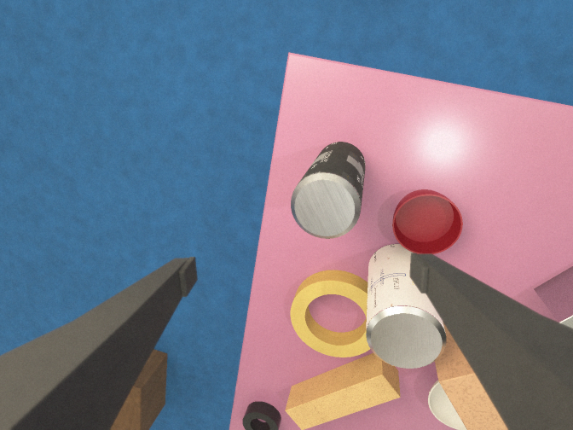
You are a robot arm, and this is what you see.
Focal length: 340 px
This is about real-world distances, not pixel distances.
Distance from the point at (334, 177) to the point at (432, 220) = 6.9 inches
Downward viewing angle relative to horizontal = 63°
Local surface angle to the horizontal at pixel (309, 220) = 0°
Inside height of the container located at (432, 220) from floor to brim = 0.8 inches
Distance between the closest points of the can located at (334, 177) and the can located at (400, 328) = 3.2 inches
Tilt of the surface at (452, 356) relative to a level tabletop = 90°
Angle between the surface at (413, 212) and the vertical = 90°
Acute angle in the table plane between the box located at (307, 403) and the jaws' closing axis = 36°
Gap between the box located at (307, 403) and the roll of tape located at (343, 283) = 0.9 inches
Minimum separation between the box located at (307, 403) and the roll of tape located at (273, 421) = 2.1 inches
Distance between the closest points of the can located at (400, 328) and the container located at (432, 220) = 0.2 inches
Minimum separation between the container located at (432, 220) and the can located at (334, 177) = 1.8 inches
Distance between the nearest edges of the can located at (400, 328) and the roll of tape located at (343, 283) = 0.3 inches
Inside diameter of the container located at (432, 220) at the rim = 2.5 inches
